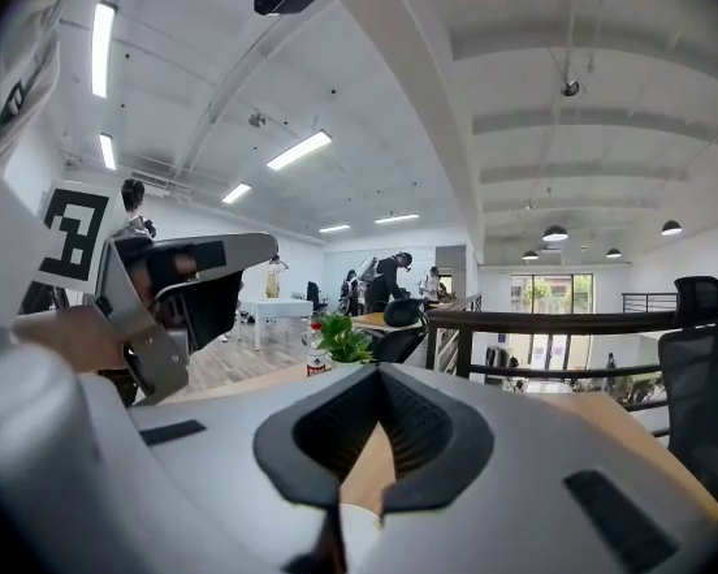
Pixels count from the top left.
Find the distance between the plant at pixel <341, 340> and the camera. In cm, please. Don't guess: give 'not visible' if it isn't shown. 65 cm
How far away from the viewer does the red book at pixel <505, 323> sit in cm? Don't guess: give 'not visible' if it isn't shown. not visible
